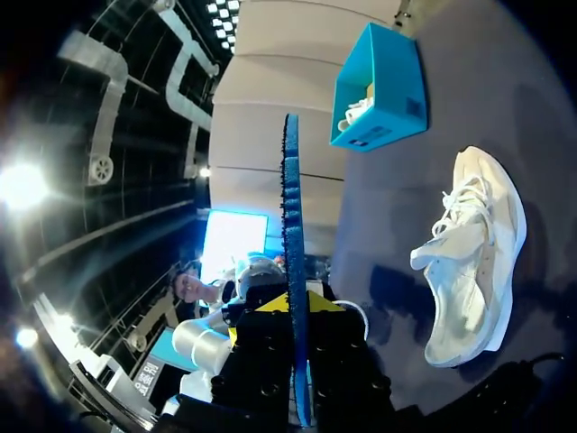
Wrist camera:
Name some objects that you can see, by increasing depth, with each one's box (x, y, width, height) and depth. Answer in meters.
- blue box: [331, 23, 96, 129]; 0.295 m
- small white object: [337, 97, 37, 35]; 0.461 m
- bright display screen: [200, 210, 68, 73]; 1.870 m

